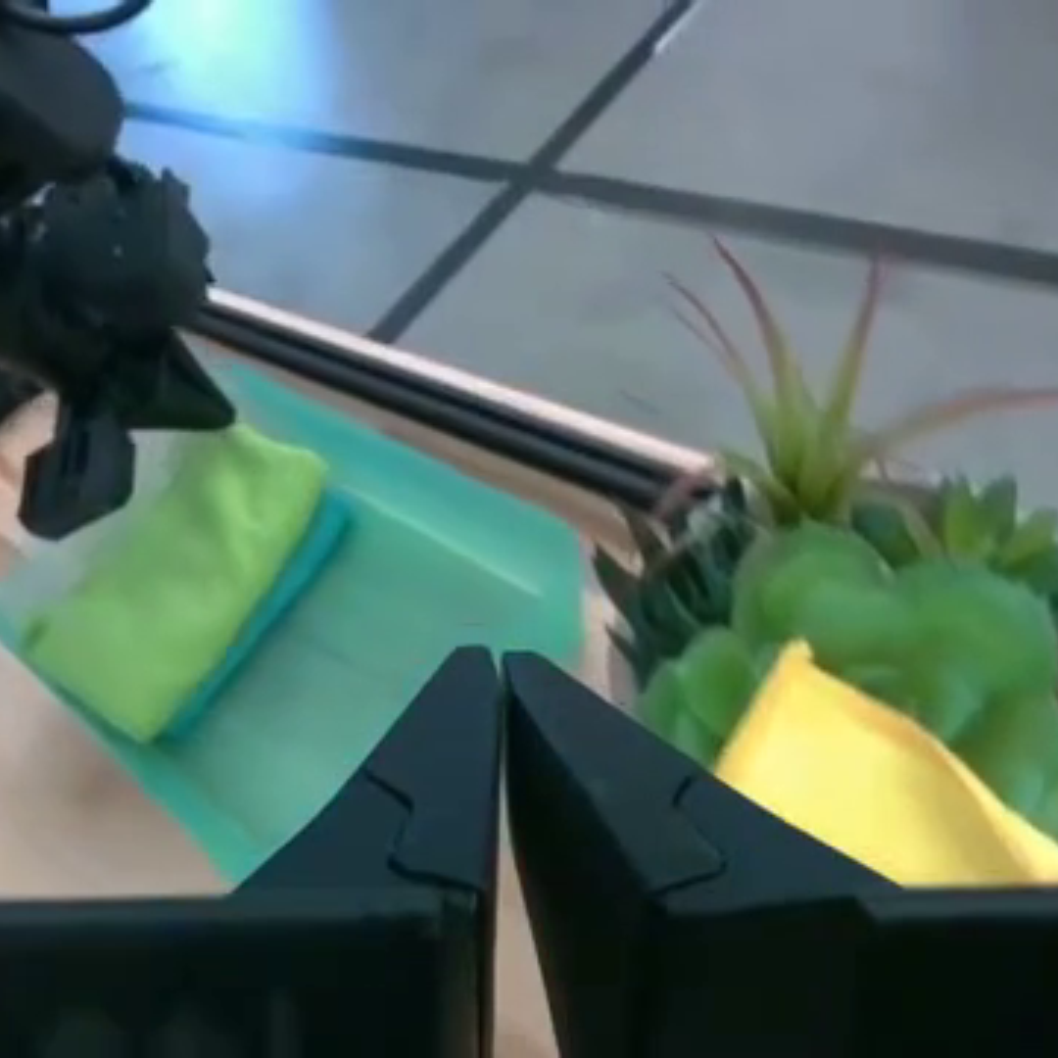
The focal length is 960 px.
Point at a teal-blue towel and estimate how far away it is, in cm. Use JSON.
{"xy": [271, 606], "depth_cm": 49.1}
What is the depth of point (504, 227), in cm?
205.1
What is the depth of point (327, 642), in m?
0.476
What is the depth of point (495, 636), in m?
0.445
